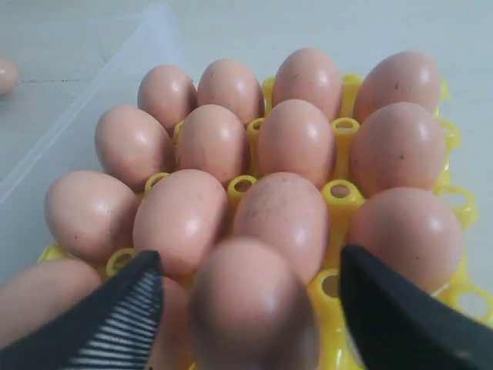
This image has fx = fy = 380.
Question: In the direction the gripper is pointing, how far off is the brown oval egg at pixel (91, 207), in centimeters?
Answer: Roughly 6.2 centimeters

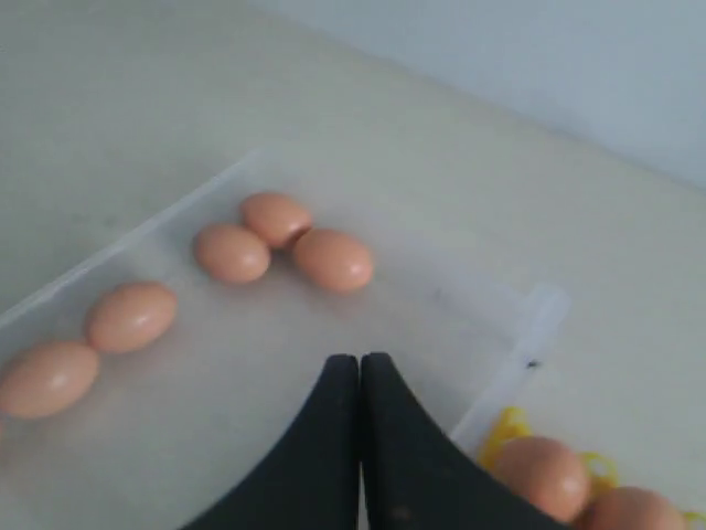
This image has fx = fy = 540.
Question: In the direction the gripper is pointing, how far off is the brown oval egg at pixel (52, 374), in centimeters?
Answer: Roughly 15.9 centimeters

